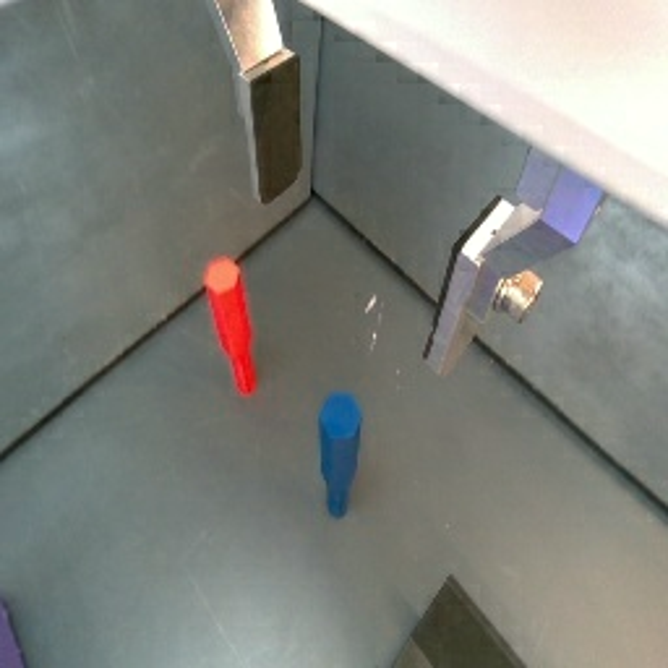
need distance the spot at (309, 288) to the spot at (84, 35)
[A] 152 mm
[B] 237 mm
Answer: [B] 237 mm
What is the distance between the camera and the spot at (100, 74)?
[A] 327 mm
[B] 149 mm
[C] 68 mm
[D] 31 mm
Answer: [A] 327 mm
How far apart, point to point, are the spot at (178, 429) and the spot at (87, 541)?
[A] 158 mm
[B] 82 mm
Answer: [B] 82 mm
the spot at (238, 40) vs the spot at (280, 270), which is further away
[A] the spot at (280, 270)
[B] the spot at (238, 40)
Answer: [A] the spot at (280, 270)
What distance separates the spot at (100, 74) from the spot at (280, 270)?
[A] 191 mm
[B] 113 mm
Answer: [A] 191 mm
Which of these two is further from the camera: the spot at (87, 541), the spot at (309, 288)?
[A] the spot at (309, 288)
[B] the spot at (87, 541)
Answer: [A] the spot at (309, 288)
